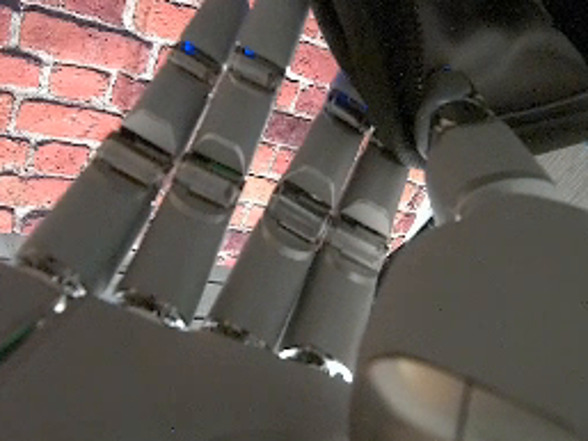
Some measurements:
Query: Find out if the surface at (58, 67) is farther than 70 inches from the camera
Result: no
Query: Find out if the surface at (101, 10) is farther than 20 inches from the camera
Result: yes
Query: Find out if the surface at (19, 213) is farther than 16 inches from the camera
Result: yes
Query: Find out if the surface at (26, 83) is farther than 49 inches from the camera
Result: no
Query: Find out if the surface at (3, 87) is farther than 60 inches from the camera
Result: no
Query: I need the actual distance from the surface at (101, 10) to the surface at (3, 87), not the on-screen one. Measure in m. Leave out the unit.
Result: 0.189
